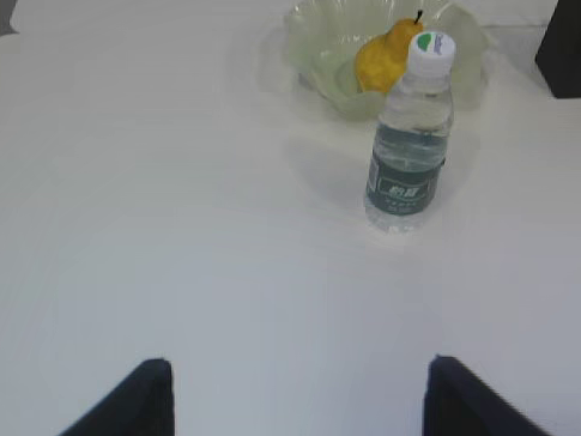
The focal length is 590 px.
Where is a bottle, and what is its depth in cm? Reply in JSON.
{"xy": [417, 115], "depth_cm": 42.2}
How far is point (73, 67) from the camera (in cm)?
64.0
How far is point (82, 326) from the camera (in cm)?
45.7
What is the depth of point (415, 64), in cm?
40.5
